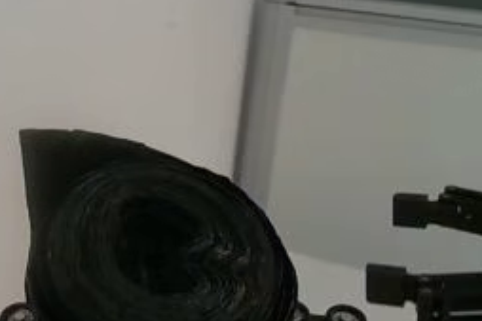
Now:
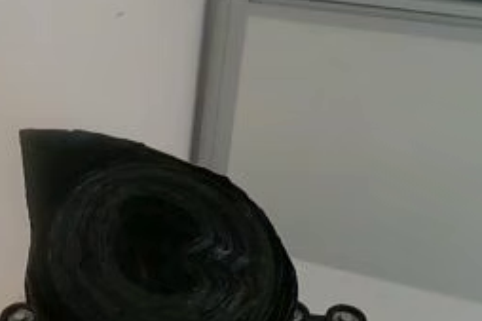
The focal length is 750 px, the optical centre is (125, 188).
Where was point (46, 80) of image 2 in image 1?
[104, 88]
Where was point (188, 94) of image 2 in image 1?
[234, 103]
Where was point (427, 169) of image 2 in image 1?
[471, 179]
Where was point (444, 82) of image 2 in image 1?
out of view
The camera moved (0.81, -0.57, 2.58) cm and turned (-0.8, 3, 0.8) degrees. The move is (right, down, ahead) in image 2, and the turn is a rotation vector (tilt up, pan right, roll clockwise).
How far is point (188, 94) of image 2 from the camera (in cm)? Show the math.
Same point in image 1: (234, 103)
Lens distortion: small
Without the rotation = (234, 103) rotated by (0.8, -3, -0.8) degrees = (193, 92)
Parallax in x = 193 − 188 = 5 px, too small to triangulate
Estimated depth ≈ 75.7 cm
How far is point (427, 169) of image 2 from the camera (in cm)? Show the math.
Same point in image 1: (471, 179)
Lens distortion: small
Without the rotation = (471, 179) rotated by (0.8, -3, -0.8) degrees = (424, 164)
Parallax in y = 164 − 169 = -5 px, too small to triangulate
Estimated depth ≈ 75.3 cm
